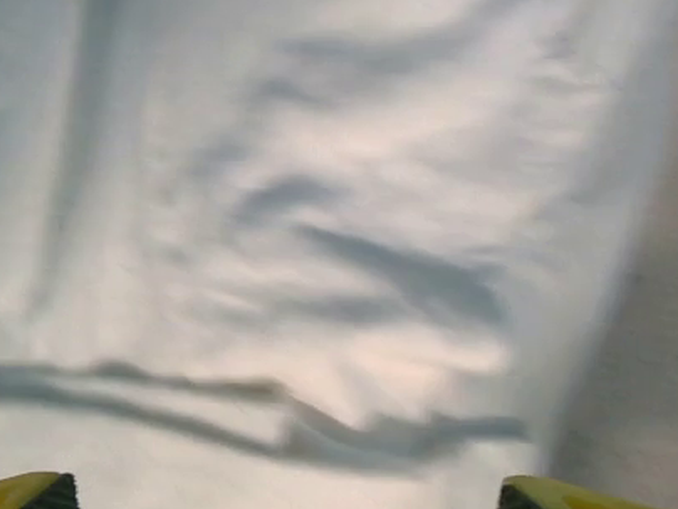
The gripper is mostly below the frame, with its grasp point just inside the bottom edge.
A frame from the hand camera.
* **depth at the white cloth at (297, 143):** 7.4 in
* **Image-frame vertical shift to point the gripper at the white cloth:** up
